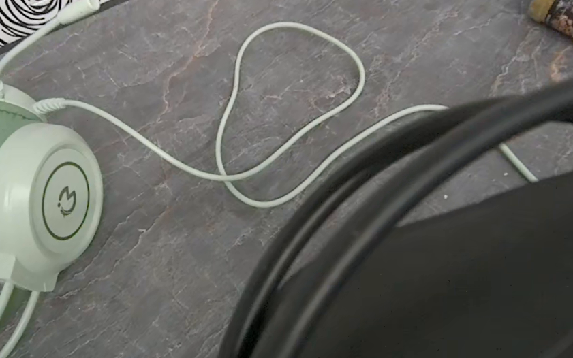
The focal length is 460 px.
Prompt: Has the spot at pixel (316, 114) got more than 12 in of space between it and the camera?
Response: Yes

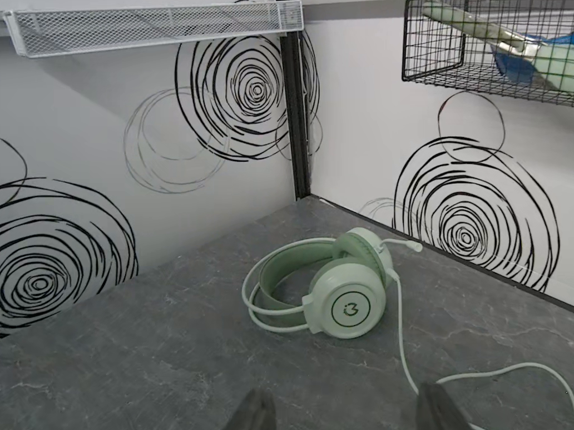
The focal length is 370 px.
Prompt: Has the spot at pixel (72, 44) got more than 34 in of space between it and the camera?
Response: No

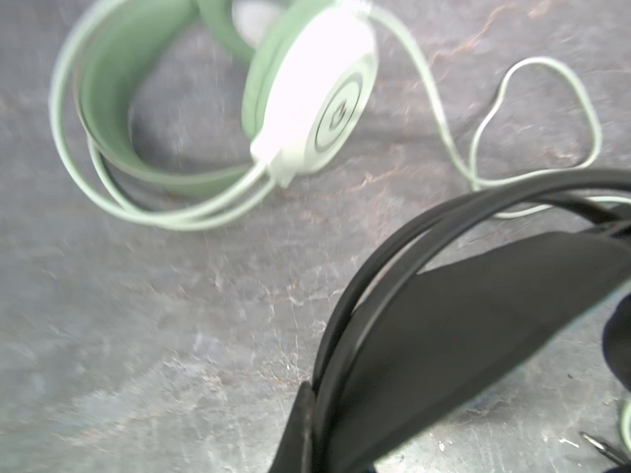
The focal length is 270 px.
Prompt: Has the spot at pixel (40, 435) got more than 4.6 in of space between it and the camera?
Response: Yes

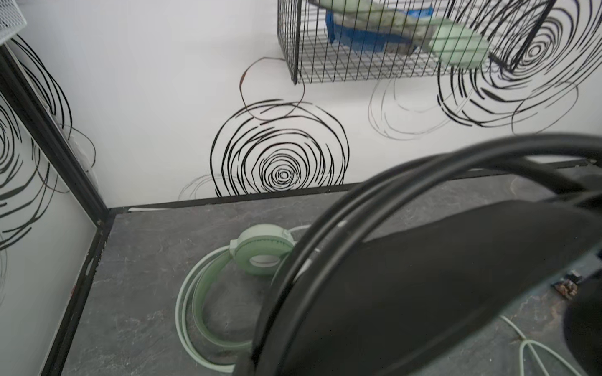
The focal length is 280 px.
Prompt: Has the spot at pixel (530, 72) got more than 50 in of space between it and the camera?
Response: No

